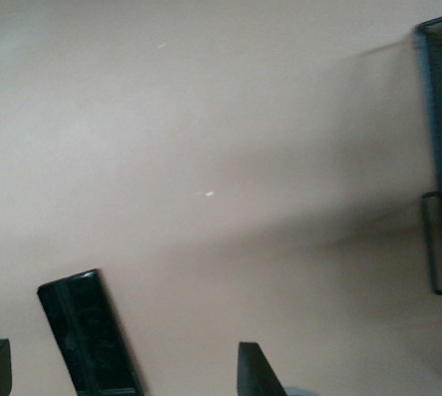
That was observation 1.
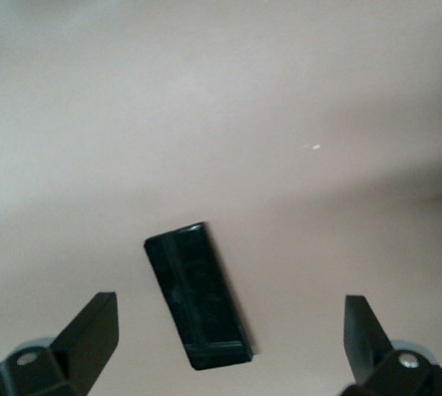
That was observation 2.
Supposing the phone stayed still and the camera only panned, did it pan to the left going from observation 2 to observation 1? no
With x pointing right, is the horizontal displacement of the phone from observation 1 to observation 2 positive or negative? positive
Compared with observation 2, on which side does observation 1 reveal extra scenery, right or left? right
